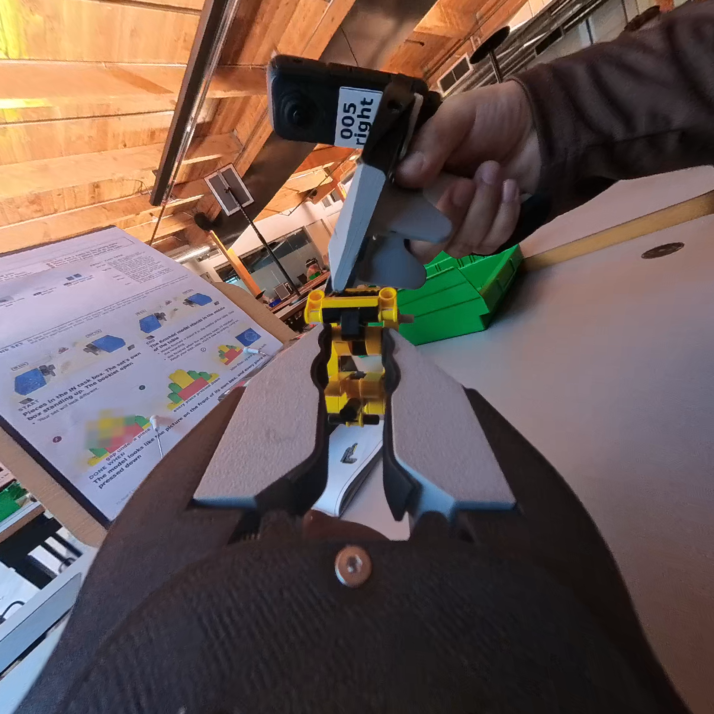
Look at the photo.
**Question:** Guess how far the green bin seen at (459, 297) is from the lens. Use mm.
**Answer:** 401 millimetres.

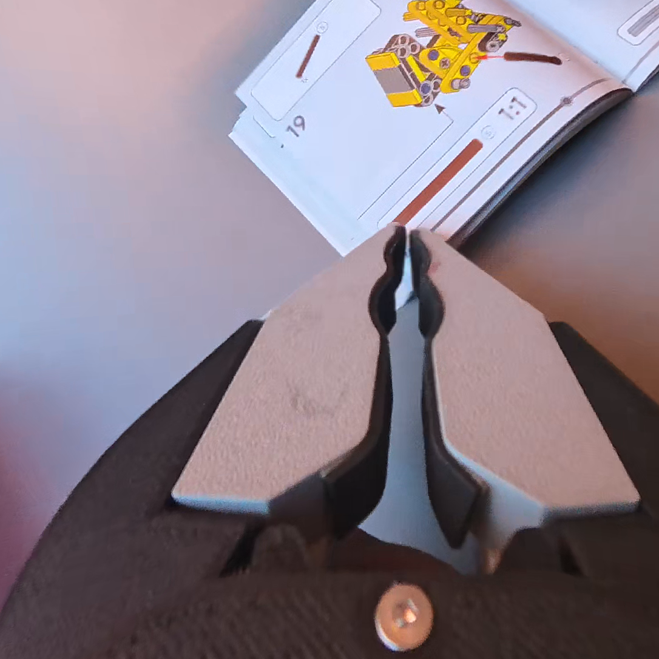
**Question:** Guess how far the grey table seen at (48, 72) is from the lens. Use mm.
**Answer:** 226 millimetres.

